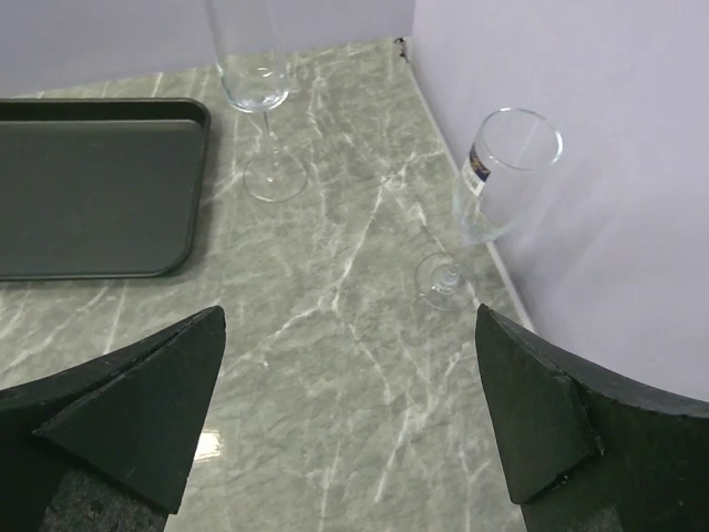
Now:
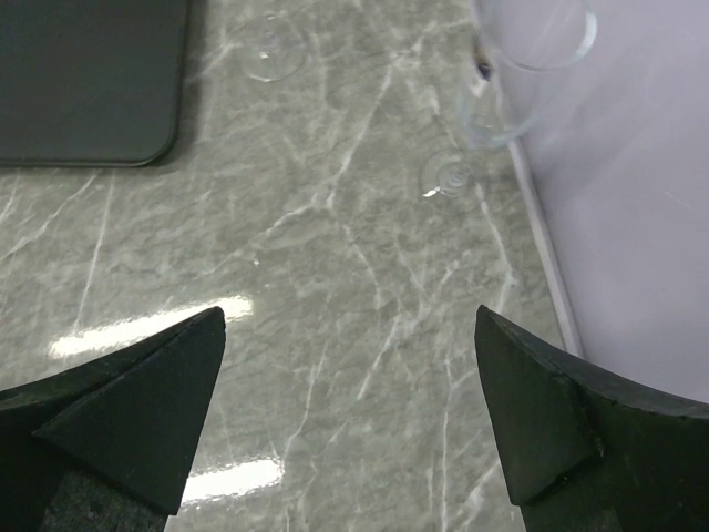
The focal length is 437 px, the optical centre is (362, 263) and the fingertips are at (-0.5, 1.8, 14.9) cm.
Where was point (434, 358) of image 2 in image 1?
[448, 451]
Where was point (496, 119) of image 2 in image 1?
[485, 219]
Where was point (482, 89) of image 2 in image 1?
[480, 189]
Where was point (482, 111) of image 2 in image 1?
[475, 212]
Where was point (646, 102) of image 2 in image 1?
[604, 200]
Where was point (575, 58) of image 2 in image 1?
[552, 161]
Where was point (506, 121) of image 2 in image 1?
[492, 222]
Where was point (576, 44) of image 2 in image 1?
[553, 152]
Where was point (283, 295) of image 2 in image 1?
[293, 395]
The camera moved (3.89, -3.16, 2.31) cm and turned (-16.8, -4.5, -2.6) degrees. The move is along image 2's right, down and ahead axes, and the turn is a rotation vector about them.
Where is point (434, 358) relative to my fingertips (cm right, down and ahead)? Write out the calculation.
In image 1: (448, 451)
Lens distortion: small
With the camera's turn undone = (448, 451) rotated by (16.8, 4.5, 2.6) degrees = (471, 319)
Parallax in y = 319 - 358 = -39 px
Pixels from centre = 319 - 263 = 56 px
Depth = (focal length * move down - pixels from centre * move ahead) / parallax = (437 * (-3.16) - 56 * 2.31) / (-39) = (-1380.92 - 129.36) / (-39) = -1510.28 / (-39) = 38.7 cm
Right of the camera = (x - centre x) * depth / focal length = (434 - 362) * 38.7 / 437 = 6.4 cm
Down from the camera = (y - centre y) * depth / focal length = (358 - 263) * 38.7 / 437 = 8.4 cm
From the fingertips = (right, down, depth) - fingertips = (6.4, 8.4, 38.7) - (-0.5, 1.8, 14.9) = (6.9, 6.6, 23.8) cm
Would closing now pinch that exact spot? no
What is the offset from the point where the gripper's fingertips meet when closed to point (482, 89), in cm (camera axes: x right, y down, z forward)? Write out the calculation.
In image 1: (480, 189)
Lens distortion: small
With the camera's turn undone = (480, 189) rotated by (16.8, 4.5, 2.6) degrees = (539, 49)
Parallax in x = 539 - 482 = 57 px
Pixels from centre = 539 - 362 = 177 px
Depth = (focal length * move right - pixels from centre * move ahead) / parallax = (437 * 3.89 - 177 * 2.31) / 57 = (1699.93 - 408.87) / 57 = 1291.06 / 57 = 22.7 cm
Right of the camera = (x - centre x) * depth / focal length = (482 - 362) * 22.7 / 437 = 6.2 cm
Down from the camera = (y - centre y) * depth / focal length = (89 - 263) * 22.7 / 437 = -9.0 cm
From the fingertips = (right, down, depth) - fingertips = (6.2, -9.0, 22.7) - (-0.5, 1.8, 14.9) = (6.7, -10.8, 7.8) cm
Would closing now pinch that exact spot? no
